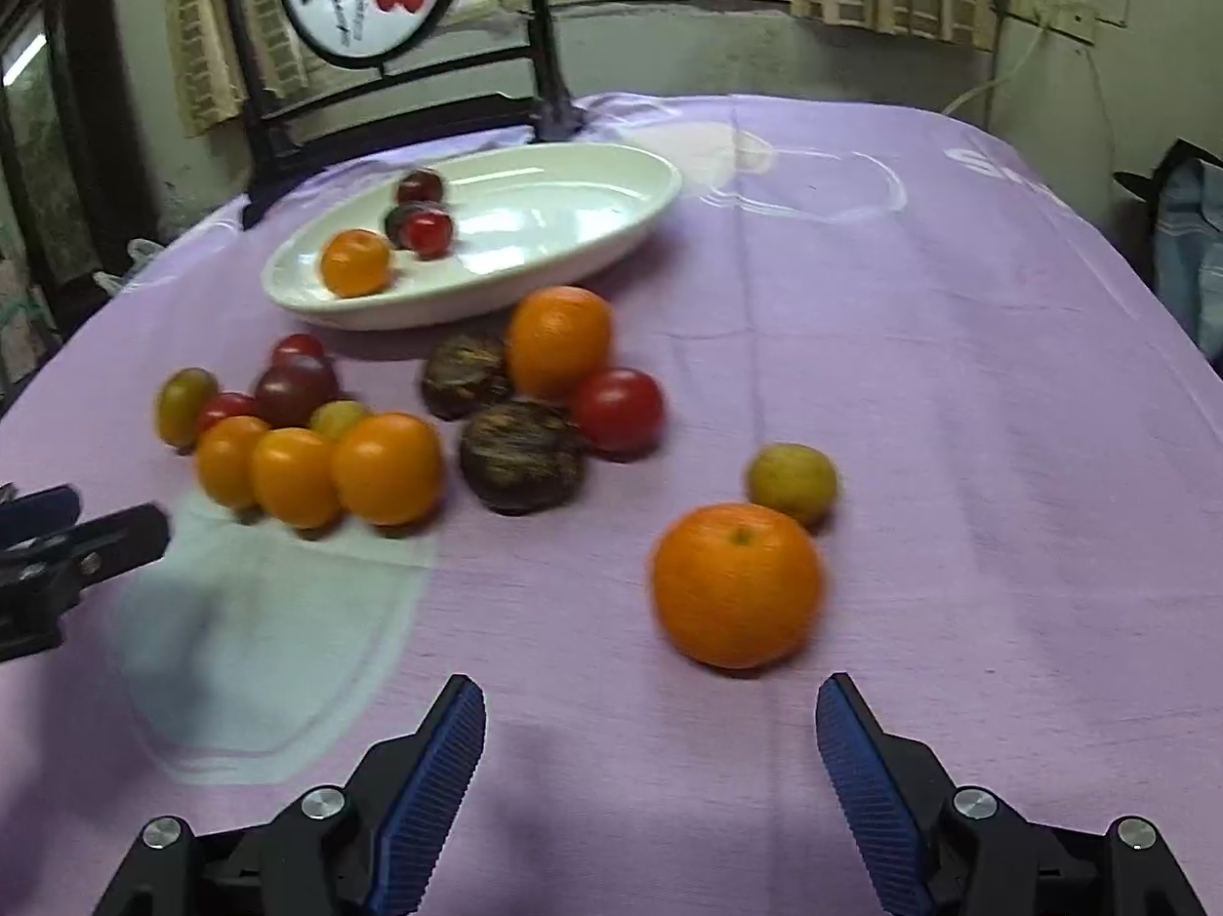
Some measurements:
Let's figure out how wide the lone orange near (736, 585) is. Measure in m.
about 0.042 meters

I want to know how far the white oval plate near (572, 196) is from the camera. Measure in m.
about 0.361 meters

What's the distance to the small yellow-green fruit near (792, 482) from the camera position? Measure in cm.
about 16.8 centimeters

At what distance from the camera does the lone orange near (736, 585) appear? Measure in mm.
about 135 millimeters

